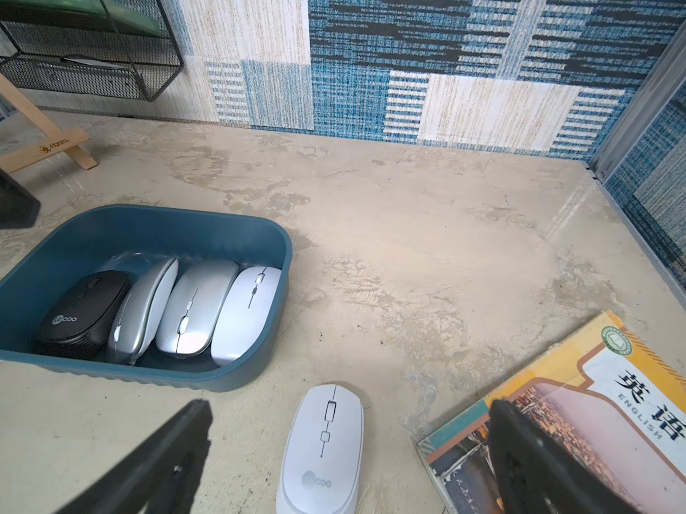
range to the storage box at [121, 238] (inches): 13.5
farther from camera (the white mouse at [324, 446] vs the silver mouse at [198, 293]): silver mouse
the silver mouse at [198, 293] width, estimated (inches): 2.1
